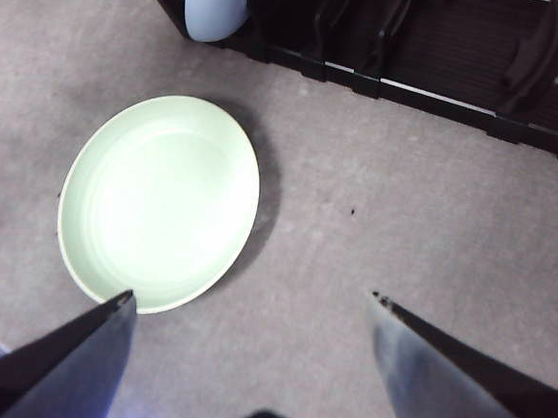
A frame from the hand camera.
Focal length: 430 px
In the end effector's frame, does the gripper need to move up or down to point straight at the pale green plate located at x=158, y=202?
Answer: down
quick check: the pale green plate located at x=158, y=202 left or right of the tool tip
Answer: left
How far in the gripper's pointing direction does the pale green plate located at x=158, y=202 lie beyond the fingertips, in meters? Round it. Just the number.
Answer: 0.28
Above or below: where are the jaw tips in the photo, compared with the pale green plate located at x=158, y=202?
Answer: below
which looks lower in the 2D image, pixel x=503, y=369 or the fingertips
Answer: pixel x=503, y=369
